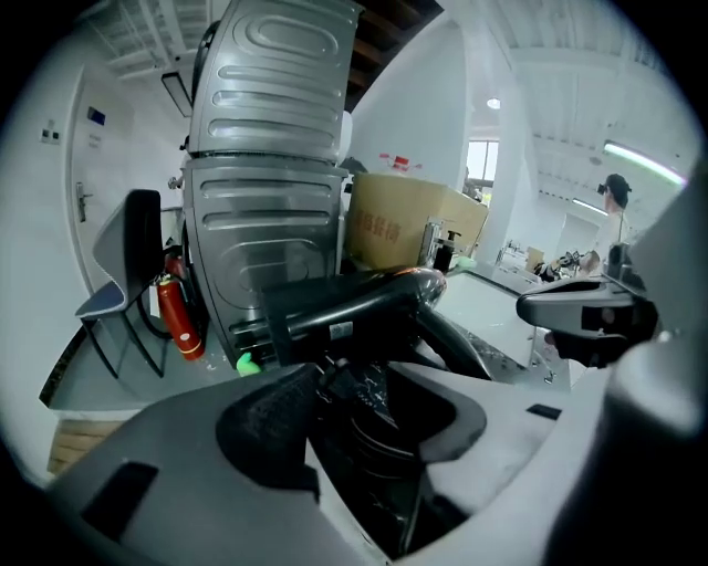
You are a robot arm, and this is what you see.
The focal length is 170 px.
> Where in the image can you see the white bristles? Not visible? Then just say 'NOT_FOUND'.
NOT_FOUND
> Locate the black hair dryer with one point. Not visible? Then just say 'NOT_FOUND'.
[349, 313]
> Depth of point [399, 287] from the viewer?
19.9 centimeters.
